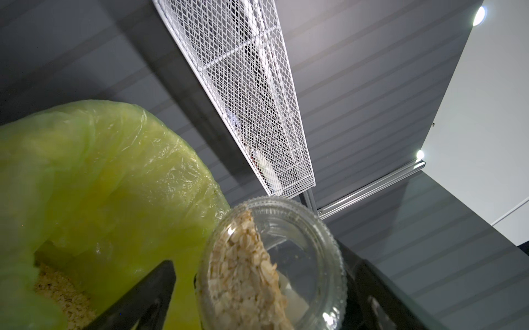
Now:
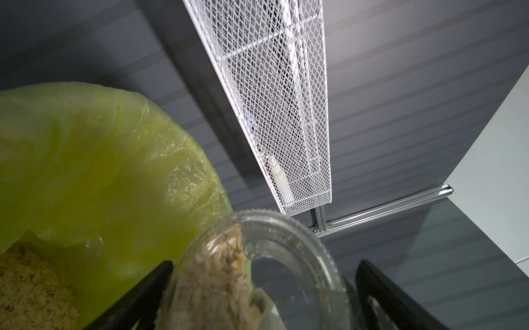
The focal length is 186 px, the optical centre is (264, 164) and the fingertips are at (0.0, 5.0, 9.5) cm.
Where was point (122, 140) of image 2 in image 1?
[127, 145]
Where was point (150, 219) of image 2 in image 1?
[154, 217]
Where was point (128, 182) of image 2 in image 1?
[132, 185]
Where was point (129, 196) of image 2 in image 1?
[133, 197]
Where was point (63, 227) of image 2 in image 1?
[76, 233]
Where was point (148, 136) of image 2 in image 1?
[147, 141]
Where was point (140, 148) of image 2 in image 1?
[141, 152]
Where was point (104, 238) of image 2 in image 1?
[113, 241]
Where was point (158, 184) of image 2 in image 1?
[158, 183]
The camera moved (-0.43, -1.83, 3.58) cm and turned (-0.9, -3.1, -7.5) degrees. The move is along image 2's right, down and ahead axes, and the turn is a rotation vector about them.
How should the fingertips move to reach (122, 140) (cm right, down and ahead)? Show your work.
Same point in image 1: (127, 145)
Lens distortion: small
Without the rotation = (127, 145) rotated by (0.9, 3.1, 7.5) degrees = (145, 126)
Shift in x = 145 - 122 = 23 px
Pixels from centre = 145 - 264 = -119 px
Depth = (focal length * move right - pixels from centre * move ahead) / shift = (186 * (-0.43) - (-119) * 3.58) / 23 = (-79.98 - (-426.02)) / 23 = 346.04 / 23 = 15.0 cm
Right of the camera = (x - centre x) * depth / focal length = (122 - 264) * 15.0 / 186 = -11.5 cm
Down from the camera = (y - centre y) * depth / focal length = (140 - 164) * 15.0 / 186 = -1.9 cm
From the fingertips = (right, down, depth) - fingertips = (-11.5, -1.9, 15.0) - (0.0, 5.0, 9.5) = (-11.5, -6.9, 5.5) cm
Between the fingers? no
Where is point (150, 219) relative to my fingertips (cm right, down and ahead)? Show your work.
Same point in image 1: (154, 217)
Lens distortion: small
Without the rotation = (154, 217) rotated by (0.9, 3.1, 7.5) degrees = (162, 199)
Shift in y = 199 - 219 = -20 px
Pixels from centre = 199 - 164 = 35 px
Depth = (focal length * move down - pixels from centre * move ahead) / shift = (186 * (-1.83) - 35 * 3.58) / (-20) = (-340.38 - 125.3) / (-20) = -465.68 / (-20) = 23.3 cm
Right of the camera ~ -14.4 cm
Down from the camera ~ 6.4 cm
From the fingertips = (right, down, depth) - fingertips = (-14.4, 6.4, 23.3) - (0.0, 5.0, 9.5) = (-14.4, 1.4, 13.8) cm
Between the fingers? no
